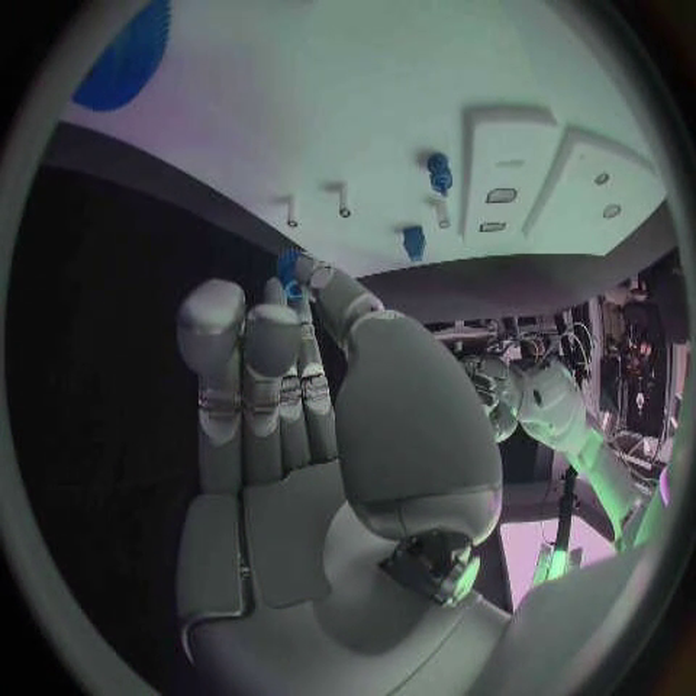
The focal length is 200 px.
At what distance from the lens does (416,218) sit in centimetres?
14.7

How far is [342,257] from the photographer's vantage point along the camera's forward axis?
217mm

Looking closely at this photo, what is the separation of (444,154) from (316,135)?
75 mm

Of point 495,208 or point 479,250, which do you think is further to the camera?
point 479,250

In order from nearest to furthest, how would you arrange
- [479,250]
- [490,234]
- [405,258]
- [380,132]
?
[380,132] < [490,234] < [479,250] < [405,258]

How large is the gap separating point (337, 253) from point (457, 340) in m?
1.579

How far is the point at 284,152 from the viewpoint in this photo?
90 millimetres

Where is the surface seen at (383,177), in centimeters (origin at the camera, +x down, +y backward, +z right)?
(-9.1, -11.0, 2.7)

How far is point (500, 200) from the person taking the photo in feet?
0.324

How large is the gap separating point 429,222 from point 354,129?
0.101 m

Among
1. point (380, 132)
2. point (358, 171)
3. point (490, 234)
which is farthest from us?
point (490, 234)

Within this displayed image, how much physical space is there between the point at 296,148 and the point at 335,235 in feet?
0.294

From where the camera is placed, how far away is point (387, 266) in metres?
0.238

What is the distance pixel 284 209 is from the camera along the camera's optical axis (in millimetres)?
137

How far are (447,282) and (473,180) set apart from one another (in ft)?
0.663

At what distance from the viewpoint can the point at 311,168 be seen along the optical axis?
10.3 centimetres

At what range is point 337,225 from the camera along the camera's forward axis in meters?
0.161

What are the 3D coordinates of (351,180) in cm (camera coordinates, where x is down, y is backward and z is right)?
(-9.0, -11.4, 0.6)

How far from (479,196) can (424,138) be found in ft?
0.185

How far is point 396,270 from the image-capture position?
0.250 m

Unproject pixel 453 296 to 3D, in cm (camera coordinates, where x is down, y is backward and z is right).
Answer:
(-7.8, -33.6, 21.3)

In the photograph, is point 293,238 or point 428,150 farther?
point 293,238

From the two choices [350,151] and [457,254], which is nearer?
[350,151]
